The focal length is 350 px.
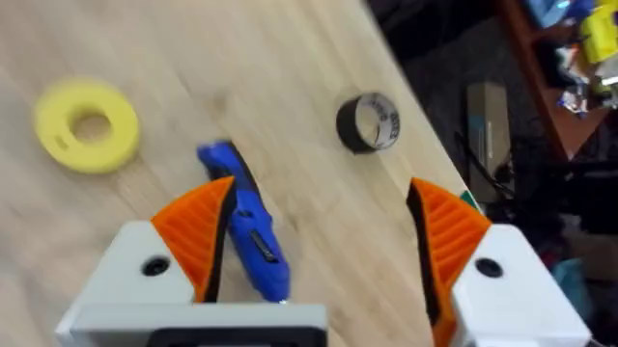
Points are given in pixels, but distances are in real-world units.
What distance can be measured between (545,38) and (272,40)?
0.882 meters

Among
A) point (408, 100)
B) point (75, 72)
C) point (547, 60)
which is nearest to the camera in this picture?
point (75, 72)

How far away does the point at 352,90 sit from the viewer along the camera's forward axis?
0.540 metres

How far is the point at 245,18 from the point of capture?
461mm

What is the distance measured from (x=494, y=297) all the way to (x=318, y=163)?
0.398 metres

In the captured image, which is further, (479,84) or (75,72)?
(479,84)

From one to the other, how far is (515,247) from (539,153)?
2.813 meters

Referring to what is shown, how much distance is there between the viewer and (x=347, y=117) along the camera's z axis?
1.631ft

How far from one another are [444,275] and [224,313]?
0.076 meters

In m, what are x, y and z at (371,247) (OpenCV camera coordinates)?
(0.088, 0.119, 0.531)

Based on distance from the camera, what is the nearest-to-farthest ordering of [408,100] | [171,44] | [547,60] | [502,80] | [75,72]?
[75,72], [171,44], [408,100], [547,60], [502,80]

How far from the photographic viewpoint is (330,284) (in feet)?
1.612

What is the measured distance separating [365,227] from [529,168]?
2.357 meters

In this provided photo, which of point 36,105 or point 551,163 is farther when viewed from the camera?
point 551,163

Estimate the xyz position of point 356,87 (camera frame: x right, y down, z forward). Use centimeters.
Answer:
(6.7, -12.6, 54.4)

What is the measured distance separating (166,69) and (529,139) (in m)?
2.644

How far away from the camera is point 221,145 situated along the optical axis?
15.81 inches

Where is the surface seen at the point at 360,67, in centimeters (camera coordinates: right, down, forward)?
(7.4, -15.7, 55.0)

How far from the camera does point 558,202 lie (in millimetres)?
2091

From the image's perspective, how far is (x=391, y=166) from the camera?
0.565m

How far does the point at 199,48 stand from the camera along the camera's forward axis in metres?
0.430

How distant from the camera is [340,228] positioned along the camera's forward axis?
1.667 feet

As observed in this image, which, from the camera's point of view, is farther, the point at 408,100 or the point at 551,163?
the point at 551,163
